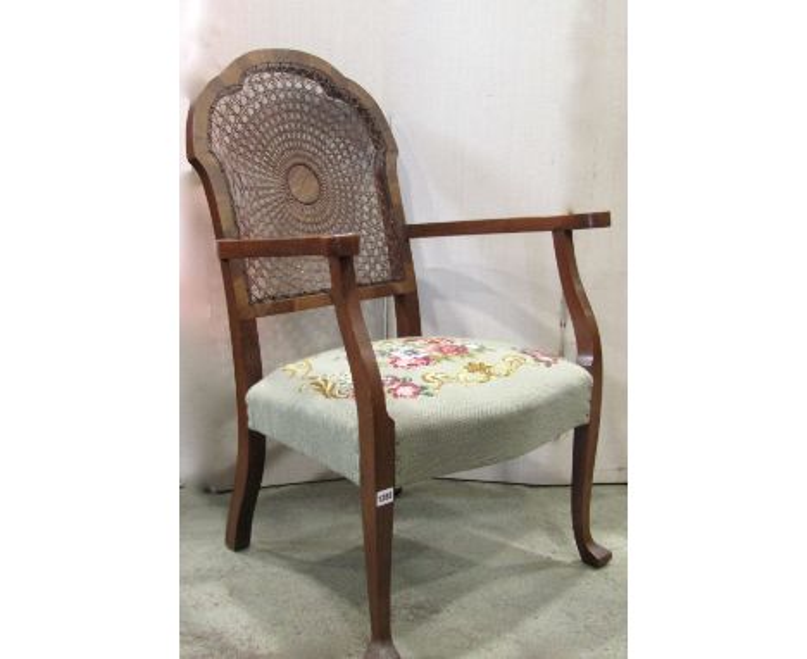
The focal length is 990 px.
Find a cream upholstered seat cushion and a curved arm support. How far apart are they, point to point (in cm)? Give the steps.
Cream upholstered seat cushion: at (426, 406), depth ≈ 152.2 cm
Curved arm support: at (578, 304), depth ≈ 179.6 cm
Offset in the image plane ≈ 32.7 cm
Depth offset = 179.6 − 152.2 = 27.4 cm
Total distance = √(offset in the image plane² + depth offset²) = √(32.7² + 27.4²) = 42.7 cm
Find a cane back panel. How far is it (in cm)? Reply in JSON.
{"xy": [304, 171], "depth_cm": 196.1}
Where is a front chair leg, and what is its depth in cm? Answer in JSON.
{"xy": [585, 495], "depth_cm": 181.3}
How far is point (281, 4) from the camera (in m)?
2.043
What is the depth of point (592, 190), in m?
2.083
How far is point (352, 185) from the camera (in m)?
2.021
